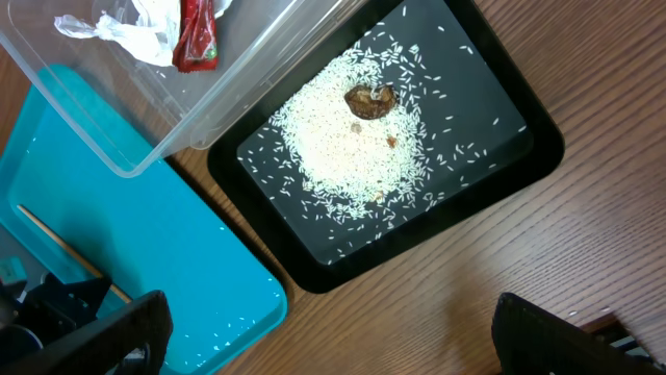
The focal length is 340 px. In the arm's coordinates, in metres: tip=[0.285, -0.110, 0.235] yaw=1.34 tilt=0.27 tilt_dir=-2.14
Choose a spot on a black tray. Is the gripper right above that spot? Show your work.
Black tray: at (521, 157)
Spot straight below the gripper: (397, 141)
Error right in the picture ≈ 0.106 m
Error up in the picture ≈ -0.007 m
Picture right, in the arm's axes = (cos(yaw), sin(yaw)) = (cos(1.34), sin(1.34)) = (0.229, 0.973)
Picture up, in the arm's axes = (-sin(yaw), cos(yaw)) = (-0.973, 0.229)
Move = error right * picture right + error up * picture up = 0.106 * (0.229, 0.973) + (-0.007) * (-0.973, 0.229) = (0.031, 0.102) m
New position = tip + move = (0.285, -0.110) + (0.031, 0.102) = (0.316, -0.008) m
Length of the move = sqrt(0.031^2 + 0.102^2) = 0.107 m
Lined up (within 0.02 m)? 0.107 >= 0.02, so no
